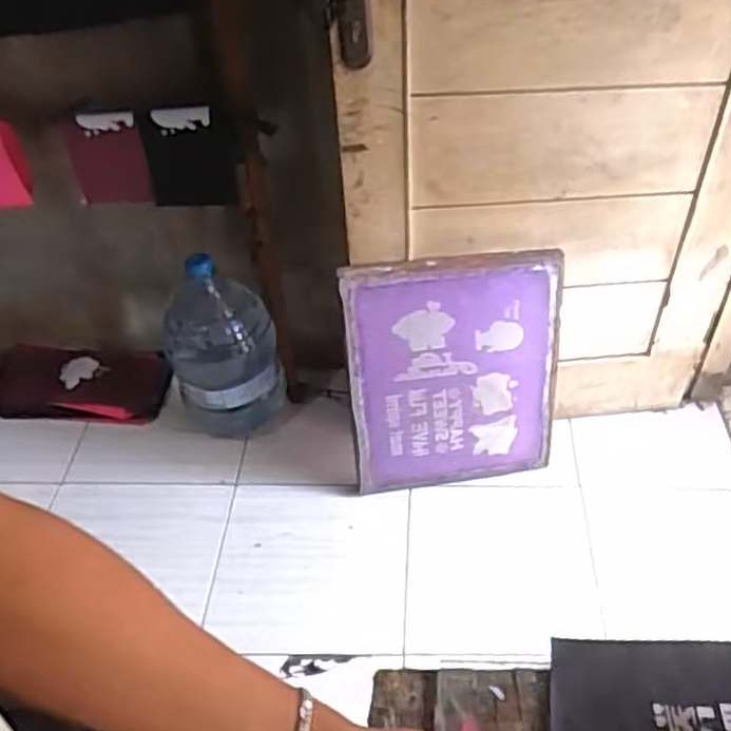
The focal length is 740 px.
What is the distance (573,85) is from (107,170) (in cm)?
90.8

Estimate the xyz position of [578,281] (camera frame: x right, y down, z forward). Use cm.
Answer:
(45.4, -18.0, 151.7)

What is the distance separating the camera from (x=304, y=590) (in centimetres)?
158.1

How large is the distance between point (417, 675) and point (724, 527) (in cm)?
112.1

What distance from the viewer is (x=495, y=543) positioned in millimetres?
1656

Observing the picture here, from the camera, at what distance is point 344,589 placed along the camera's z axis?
1.569 metres

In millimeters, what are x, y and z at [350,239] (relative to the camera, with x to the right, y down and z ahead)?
(-24, -242, 1426)

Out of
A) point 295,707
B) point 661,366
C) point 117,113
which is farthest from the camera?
point 661,366

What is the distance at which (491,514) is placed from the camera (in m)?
1.697

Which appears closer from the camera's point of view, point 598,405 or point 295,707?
point 295,707

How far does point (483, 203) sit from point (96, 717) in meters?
1.149

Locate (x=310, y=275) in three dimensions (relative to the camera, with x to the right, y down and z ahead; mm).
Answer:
(-114, -197, 1630)

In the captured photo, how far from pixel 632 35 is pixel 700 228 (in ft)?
1.508

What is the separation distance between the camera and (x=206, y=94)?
138.3cm

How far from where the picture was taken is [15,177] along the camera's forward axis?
1503 mm

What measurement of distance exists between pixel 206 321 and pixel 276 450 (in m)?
0.362

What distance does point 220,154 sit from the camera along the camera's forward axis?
1.464 meters

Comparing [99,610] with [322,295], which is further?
[322,295]

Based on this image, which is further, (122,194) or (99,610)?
(122,194)

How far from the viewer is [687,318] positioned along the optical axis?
158.5 centimetres

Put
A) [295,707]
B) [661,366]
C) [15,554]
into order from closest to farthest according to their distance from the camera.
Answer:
[15,554] < [295,707] < [661,366]

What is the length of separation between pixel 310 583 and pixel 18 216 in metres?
1.002

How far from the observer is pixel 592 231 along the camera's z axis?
4.636 feet
